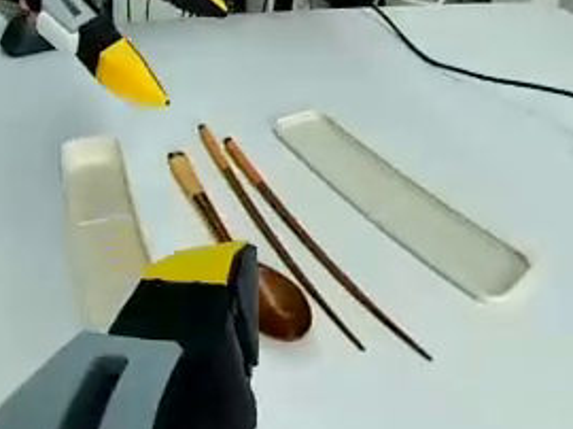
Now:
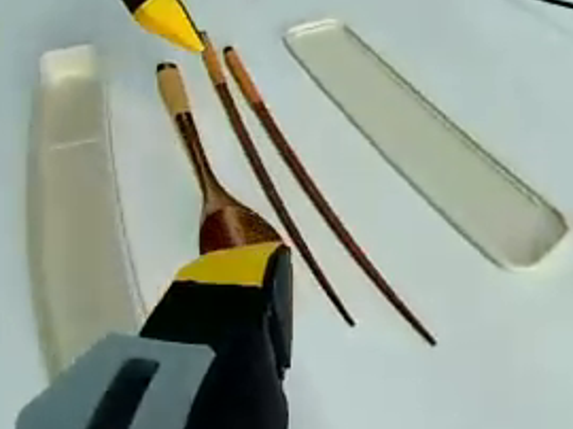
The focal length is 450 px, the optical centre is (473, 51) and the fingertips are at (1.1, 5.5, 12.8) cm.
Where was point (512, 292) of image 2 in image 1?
[487, 318]
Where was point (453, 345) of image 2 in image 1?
[443, 361]
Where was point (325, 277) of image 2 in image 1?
[335, 313]
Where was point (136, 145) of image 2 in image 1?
[161, 221]
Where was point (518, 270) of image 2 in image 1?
[491, 301]
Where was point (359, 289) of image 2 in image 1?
[363, 322]
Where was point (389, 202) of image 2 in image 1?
[379, 255]
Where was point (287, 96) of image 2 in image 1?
[284, 176]
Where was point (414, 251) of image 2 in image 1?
[404, 290]
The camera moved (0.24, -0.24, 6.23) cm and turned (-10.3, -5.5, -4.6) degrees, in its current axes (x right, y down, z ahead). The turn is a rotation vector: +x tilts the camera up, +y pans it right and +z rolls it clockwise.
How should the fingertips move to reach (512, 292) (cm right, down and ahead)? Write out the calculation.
In image 1: (487, 318)
Lens distortion: too large to triangulate
Depth by eye ≈ 20.0 cm
Right of the camera ≈ 2.0 cm
Down from the camera ≈ 12.0 cm
Offset = (right, down, depth) − fingertips = (2.0, 12.0, 20.0) − (1.1, 5.5, 12.8) = (0.9, 6.5, 7.2) cm
If I closed now, would that point be between the fingertips? no
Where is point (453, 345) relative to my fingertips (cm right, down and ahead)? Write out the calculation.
In image 1: (443, 361)
Lens distortion: too large to triangulate
Depth by eye ≈ 16.8 cm
Right of the camera ≈ -0.9 cm
Down from the camera ≈ 13.0 cm
Offset = (right, down, depth) − fingertips = (-0.9, 13.0, 16.8) − (1.1, 5.5, 12.8) = (-2.0, 7.5, 4.0) cm
If I closed now, would that point be between the fingertips? no
